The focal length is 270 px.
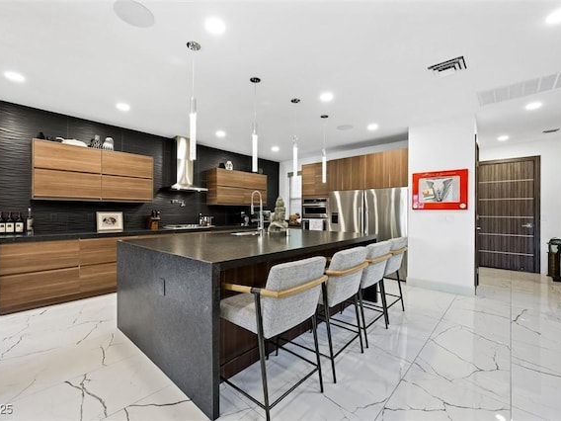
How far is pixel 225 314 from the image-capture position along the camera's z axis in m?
1.63

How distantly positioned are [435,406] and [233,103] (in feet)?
11.3

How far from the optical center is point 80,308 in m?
3.14

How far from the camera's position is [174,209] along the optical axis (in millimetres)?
5071

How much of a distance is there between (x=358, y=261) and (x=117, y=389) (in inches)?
72.8

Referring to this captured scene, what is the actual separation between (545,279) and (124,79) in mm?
7012

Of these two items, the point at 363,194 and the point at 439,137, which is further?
the point at 363,194

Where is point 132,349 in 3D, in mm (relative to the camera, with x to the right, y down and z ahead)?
(-1248, 1169, 2223)

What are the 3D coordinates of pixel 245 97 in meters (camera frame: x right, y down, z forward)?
(-0.43, -1.36, 3.23)

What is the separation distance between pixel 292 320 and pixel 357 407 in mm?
650

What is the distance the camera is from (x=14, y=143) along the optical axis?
11.0ft

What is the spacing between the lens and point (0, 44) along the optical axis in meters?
2.17

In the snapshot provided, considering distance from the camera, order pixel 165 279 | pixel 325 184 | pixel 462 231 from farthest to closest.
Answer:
pixel 325 184
pixel 462 231
pixel 165 279

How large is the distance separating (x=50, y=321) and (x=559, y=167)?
7938 mm

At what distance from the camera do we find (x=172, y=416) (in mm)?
1498

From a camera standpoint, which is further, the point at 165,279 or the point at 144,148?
the point at 144,148

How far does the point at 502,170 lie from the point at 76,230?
25.4ft

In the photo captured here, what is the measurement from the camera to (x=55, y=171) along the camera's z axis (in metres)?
3.43

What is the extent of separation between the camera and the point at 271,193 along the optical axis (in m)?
7.17

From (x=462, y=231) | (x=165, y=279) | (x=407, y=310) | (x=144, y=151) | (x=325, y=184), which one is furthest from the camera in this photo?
(x=325, y=184)

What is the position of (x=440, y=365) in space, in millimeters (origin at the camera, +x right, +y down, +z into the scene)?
(1214, 1175, 2080)

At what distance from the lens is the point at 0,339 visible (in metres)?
2.36

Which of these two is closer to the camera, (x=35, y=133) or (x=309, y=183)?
(x=35, y=133)
